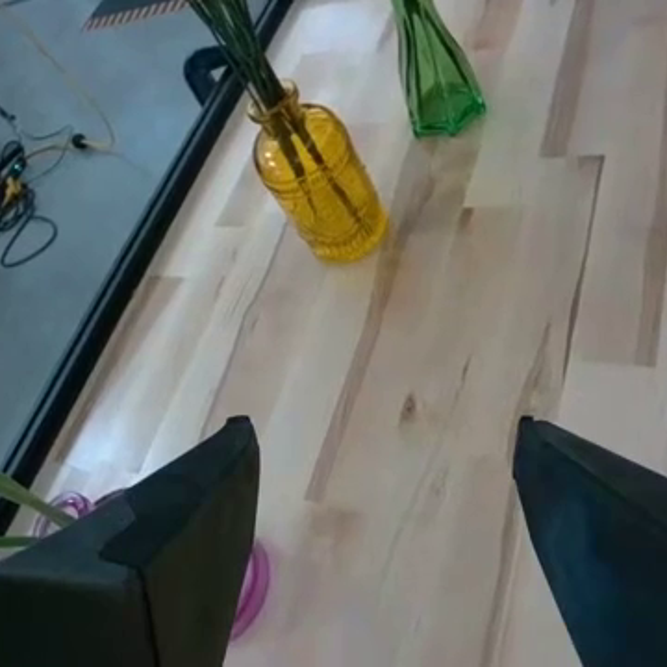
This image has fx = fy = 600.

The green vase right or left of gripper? Right
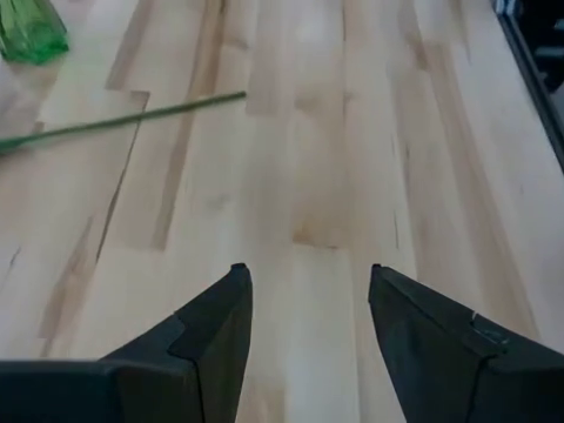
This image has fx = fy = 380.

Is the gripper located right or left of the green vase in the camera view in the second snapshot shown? Right
